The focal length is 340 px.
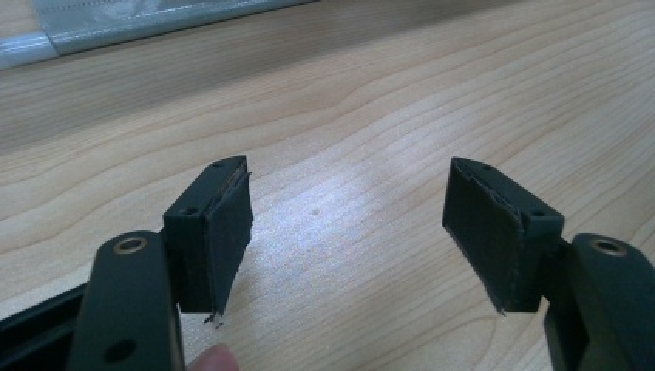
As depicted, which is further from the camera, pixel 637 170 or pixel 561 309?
pixel 637 170

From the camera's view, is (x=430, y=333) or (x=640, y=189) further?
(x=640, y=189)

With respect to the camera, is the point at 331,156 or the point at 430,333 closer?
the point at 430,333

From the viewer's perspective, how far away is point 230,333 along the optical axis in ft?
0.386

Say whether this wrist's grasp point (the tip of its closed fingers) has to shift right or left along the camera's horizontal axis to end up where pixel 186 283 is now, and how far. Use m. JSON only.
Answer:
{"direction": "left", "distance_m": 0.037}

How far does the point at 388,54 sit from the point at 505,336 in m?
0.159

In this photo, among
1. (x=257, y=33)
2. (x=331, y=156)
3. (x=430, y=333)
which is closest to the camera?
(x=430, y=333)

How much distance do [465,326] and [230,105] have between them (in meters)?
0.143

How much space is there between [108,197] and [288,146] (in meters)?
0.076

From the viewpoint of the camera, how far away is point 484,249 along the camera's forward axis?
0.087 metres

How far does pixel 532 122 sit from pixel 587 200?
2.06 inches

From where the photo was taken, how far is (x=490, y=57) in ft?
0.718

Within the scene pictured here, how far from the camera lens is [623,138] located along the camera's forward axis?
0.678 ft

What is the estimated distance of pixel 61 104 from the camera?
5.71 inches

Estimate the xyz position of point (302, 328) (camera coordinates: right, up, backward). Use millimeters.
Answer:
(-9, -52, -123)

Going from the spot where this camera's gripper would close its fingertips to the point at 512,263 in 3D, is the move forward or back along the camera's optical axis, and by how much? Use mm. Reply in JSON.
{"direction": "back", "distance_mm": 32}

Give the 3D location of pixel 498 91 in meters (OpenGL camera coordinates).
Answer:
(0.105, 0.058, -0.205)

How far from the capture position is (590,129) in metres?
0.205

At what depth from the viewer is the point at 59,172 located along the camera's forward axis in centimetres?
13.2

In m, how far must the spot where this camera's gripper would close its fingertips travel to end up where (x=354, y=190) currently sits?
0.047

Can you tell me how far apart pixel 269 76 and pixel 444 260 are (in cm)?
12.4

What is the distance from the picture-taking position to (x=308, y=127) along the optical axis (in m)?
0.165

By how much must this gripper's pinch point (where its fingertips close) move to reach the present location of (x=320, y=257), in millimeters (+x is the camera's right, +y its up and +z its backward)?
(-8, -34, -29)

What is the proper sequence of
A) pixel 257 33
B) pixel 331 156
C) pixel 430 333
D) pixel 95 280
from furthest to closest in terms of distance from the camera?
pixel 257 33, pixel 331 156, pixel 430 333, pixel 95 280

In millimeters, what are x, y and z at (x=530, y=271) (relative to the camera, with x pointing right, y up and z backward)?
(46, -19, -75)

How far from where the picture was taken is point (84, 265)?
118 mm

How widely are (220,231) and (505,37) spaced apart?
0.797 feet
